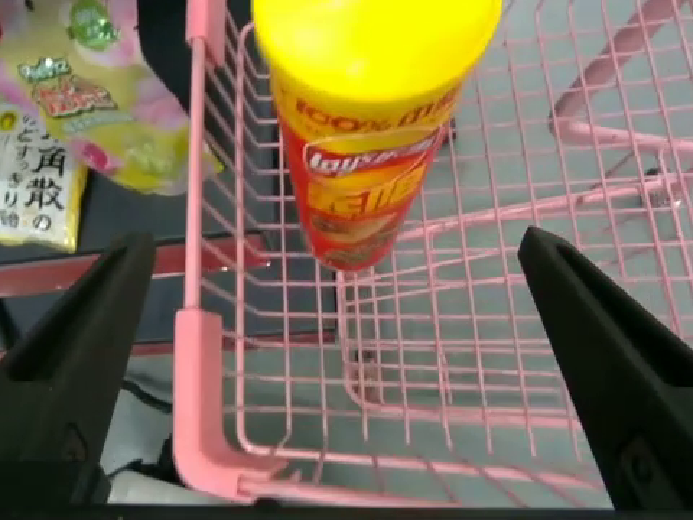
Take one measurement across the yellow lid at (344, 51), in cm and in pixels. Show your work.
Physical size ≈ 5.8 cm
Edge pixels: (263, 51), (482, 51)
Size in pixels = 482 − 263 = 219 px
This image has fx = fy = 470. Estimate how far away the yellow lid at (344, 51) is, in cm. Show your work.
Distance = focal length × physical size ÷ size in pixels = 470 × 5.8 ÷ 219 = 12.4 cm
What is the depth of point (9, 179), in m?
0.506
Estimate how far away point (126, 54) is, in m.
0.323
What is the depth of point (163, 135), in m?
0.401
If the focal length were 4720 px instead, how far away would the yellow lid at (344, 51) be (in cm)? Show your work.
Distance = focal length × physical size ÷ size in pixels = 4720 × 5.8 ÷ 219 = 125.0 cm
